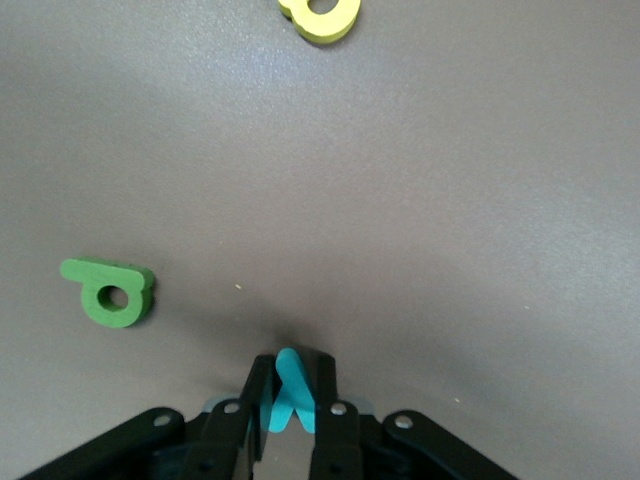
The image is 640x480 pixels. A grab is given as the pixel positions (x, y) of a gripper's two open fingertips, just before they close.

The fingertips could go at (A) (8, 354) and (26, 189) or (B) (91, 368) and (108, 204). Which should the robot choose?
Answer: B

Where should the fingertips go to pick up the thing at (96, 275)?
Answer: [[103, 346], [118, 232]]

